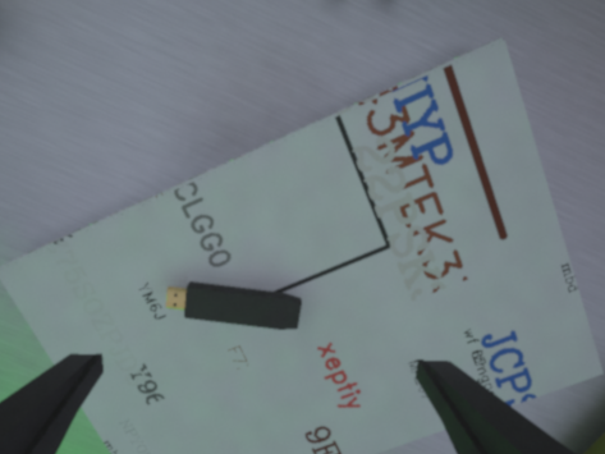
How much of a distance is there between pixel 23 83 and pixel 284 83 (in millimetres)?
94

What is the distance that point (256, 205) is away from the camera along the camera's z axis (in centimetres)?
12.3

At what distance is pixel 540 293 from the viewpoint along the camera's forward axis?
5.60 inches

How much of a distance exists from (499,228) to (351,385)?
7.9cm

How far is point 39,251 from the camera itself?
0.395 ft

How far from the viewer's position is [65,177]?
0.127m

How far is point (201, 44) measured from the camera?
4.74 inches

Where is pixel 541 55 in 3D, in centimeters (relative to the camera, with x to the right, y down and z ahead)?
(8.2, -6.1, 13.4)

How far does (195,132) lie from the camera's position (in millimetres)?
128

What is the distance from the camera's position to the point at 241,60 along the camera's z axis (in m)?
0.123

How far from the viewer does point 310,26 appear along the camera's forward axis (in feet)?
0.403

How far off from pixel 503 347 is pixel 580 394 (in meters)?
0.058

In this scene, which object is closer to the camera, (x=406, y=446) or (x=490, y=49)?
(x=490, y=49)

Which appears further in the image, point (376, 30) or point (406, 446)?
point (406, 446)

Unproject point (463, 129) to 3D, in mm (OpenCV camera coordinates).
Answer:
(51, -32, 124)

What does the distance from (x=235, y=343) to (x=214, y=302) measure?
21 millimetres

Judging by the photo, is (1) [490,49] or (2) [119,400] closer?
(1) [490,49]
